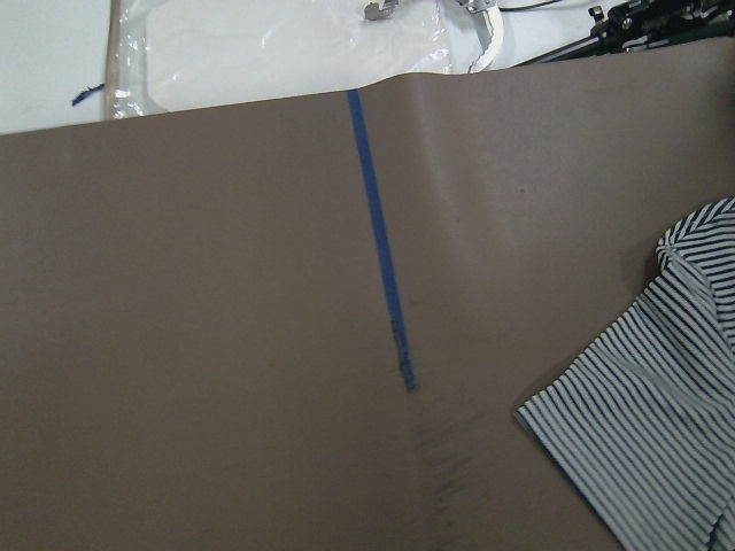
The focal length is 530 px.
Camera-wise, the point at (92, 533) or the point at (716, 76), which is closer?
the point at (92, 533)
Camera-to-point at (97, 521) range?
0.345 m
Straight-line distance, the point at (534, 313) to the point at (716, 76)?
0.287 m
Tell me the distance from the viewpoint to the point at (534, 313).
0.403 m
How far back from the lens is the point at (202, 281)?
0.398 m
Less than 0.17 m between the lens and the point at (194, 297)? Yes or no?
no
